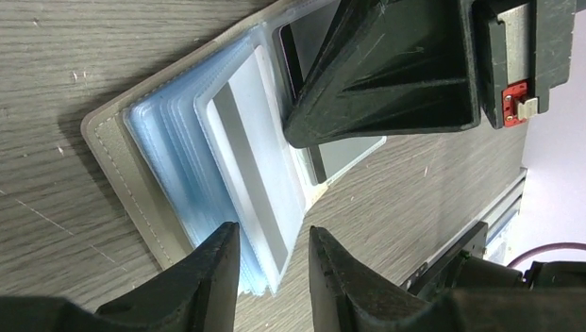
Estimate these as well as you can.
### what depth is the spot at pixel column 452, row 183 at
I need it in centimetres. Leave out the unit.
39.8

### what depth is the spot at pixel column 413, row 194 at
I need it in centimetres. Leave out the unit.
33.2

### what depth is the spot at pixel column 130, row 173 at
I need it in centimetres. Leave out the unit.
13.9

### what depth is the spot at pixel column 121, row 243 at
I need it in centimetres. Leave out the unit.
14.1

### what depth is the spot at pixel column 389, row 231 at
I need it in centimetres. Leave out the unit.
31.1

### what depth is the spot at pixel column 228, row 169 at
I need it in centimetres. Leave out the unit.
14.1

### i need the depth for the spot at pixel column 368, row 53
I need it in centimetres. Leave out the unit.
15.0

